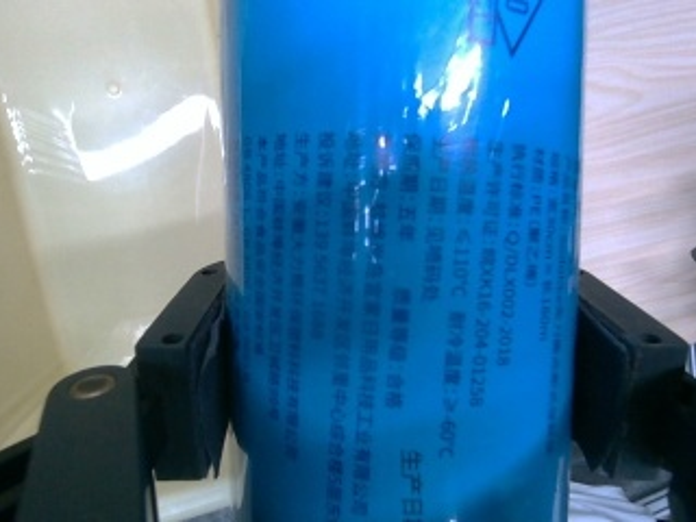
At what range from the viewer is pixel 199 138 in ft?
1.042

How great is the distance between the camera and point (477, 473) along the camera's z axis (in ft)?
0.217

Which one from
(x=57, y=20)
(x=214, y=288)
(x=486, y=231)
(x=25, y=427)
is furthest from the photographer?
(x=57, y=20)

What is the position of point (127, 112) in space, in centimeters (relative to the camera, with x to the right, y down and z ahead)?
(-14.4, -9.7, 30.4)

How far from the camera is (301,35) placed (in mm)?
62

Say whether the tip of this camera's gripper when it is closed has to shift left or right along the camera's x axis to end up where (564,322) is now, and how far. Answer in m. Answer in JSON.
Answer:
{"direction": "right", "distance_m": 0.026}

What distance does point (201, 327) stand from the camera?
0.246ft

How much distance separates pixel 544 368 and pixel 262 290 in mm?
43

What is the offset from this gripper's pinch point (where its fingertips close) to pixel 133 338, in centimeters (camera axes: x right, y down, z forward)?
(-15.6, 4.6, 20.9)

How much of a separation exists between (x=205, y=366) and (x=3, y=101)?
0.306 meters

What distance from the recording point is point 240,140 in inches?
2.77

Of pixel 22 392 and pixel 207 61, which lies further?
pixel 207 61

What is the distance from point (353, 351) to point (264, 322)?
0.015 m

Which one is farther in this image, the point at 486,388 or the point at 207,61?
the point at 207,61

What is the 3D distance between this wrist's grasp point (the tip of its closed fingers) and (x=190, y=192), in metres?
0.243

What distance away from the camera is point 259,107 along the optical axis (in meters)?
0.066

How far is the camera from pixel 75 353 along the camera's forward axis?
1.020 ft

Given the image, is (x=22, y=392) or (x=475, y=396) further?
(x=22, y=392)

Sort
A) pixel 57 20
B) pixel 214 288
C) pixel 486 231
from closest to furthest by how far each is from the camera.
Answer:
pixel 486 231 → pixel 214 288 → pixel 57 20

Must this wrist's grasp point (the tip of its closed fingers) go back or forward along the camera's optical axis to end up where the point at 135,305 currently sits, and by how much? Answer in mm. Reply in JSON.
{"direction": "forward", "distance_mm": 206}

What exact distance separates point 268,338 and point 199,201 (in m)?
0.274

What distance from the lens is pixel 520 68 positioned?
0.063m

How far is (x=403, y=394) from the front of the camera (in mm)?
63

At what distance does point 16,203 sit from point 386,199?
1.022 ft

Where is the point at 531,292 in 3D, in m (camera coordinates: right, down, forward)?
(0.026, 0.004, 0.067)

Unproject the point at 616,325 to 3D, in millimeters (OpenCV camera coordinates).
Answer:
(42, 10, 75)

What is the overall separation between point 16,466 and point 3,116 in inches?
11.90
